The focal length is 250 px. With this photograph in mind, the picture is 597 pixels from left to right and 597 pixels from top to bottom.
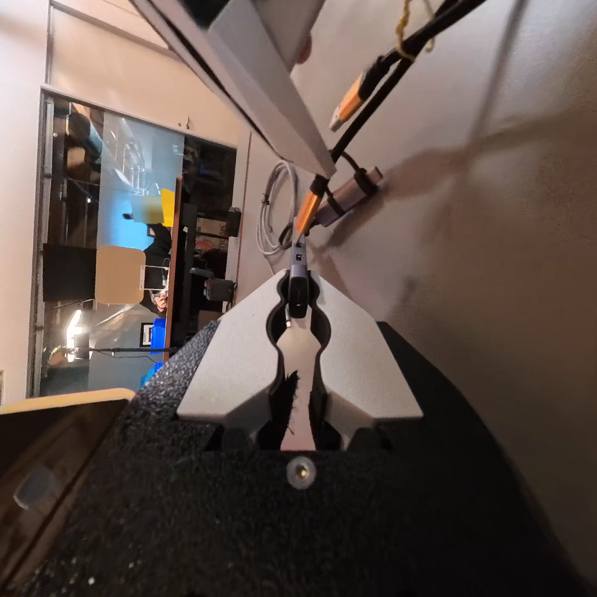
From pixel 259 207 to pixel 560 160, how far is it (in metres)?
0.365

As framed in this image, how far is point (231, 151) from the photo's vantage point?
3.781 meters

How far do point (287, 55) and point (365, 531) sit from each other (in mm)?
130

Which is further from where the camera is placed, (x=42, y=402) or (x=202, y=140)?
(x=202, y=140)

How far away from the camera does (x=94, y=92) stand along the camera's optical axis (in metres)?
3.064

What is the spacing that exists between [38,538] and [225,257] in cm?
193.9

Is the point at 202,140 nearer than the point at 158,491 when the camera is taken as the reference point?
No

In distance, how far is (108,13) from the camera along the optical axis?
118.11 inches

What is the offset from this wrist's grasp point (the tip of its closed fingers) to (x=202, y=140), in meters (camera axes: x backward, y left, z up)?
(-3.445, 1.382, 2.251)

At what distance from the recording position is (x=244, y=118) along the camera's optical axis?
113 millimetres

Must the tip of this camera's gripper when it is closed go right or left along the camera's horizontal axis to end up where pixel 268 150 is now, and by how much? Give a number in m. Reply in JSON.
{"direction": "left", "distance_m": 0.045}

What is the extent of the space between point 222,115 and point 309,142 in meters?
4.557

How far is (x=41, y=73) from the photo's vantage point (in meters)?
2.834

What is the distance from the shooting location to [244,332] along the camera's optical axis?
0.089m

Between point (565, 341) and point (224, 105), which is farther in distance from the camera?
point (224, 105)

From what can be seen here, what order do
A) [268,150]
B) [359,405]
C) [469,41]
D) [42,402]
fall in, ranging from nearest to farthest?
[359,405] < [469,41] < [268,150] < [42,402]

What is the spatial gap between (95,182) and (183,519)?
4.314 metres

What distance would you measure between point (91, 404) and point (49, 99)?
171.86 inches

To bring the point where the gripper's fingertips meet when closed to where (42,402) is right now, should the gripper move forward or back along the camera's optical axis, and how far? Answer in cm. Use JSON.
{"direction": "forward", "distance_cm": 26.2}

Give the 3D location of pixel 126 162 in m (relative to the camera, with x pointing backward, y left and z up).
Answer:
(-3.274, 2.246, 1.778)

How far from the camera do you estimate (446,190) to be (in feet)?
0.352

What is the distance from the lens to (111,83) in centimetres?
312.1

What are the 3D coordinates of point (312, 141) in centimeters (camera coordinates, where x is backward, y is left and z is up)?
(-10.0, -0.6, 6.2)

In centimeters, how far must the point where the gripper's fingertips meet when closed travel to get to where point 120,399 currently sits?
45.4

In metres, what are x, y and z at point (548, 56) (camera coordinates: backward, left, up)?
(-0.079, -0.079, 0.076)

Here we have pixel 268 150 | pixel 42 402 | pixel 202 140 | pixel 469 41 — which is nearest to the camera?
pixel 469 41

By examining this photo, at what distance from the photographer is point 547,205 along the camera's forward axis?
3.00 inches
